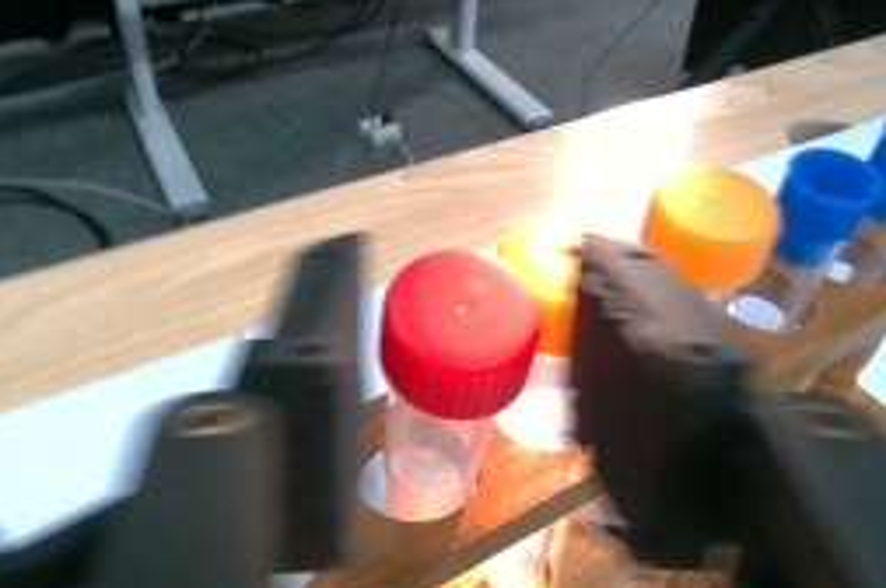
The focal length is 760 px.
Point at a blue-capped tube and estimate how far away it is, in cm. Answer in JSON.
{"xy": [828, 194], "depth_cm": 14.4}
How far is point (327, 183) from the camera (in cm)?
146.6
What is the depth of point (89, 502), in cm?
22.3
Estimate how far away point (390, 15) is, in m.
2.065
